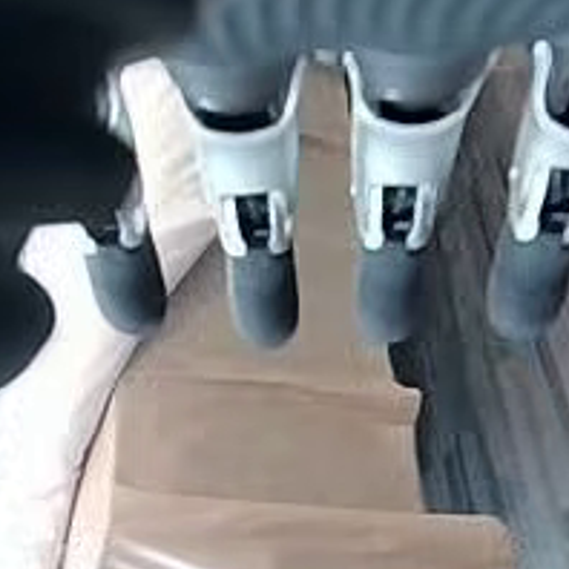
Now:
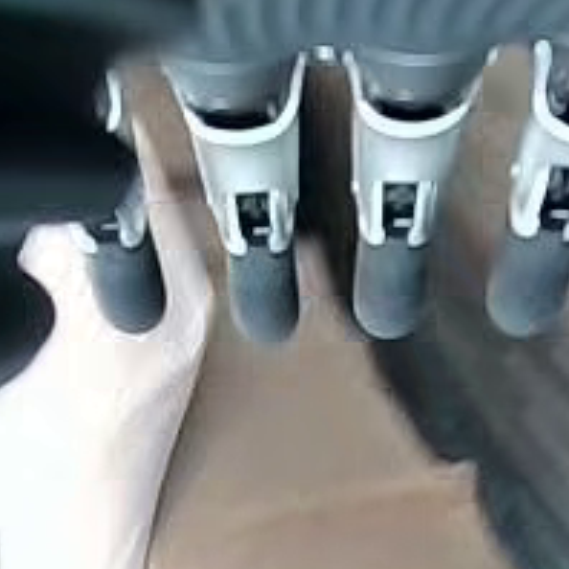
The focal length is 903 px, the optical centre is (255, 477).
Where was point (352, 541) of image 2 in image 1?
[293, 422]
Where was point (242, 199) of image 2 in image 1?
on the gripper
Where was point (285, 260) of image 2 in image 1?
on the gripper
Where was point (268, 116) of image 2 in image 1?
on the gripper
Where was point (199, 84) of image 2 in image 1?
on the gripper
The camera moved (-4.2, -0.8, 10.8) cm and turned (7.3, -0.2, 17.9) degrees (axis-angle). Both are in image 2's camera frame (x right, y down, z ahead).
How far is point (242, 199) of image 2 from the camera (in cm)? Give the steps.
In image 1: it moves with the camera, so can't triangulate
Depth ≈ 14.3 cm
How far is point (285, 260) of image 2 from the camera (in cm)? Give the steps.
In image 1: it moves with the camera, so can't triangulate
Depth ≈ 16.1 cm
